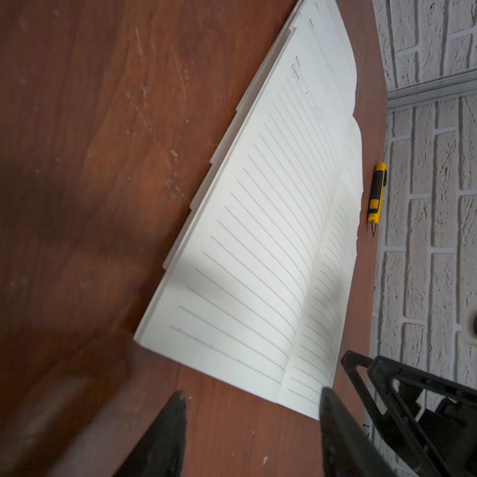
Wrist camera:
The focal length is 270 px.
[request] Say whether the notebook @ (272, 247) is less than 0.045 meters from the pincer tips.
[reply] No.
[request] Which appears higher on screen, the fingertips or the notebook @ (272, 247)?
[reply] The notebook @ (272, 247).
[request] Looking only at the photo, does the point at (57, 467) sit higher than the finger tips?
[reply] No.
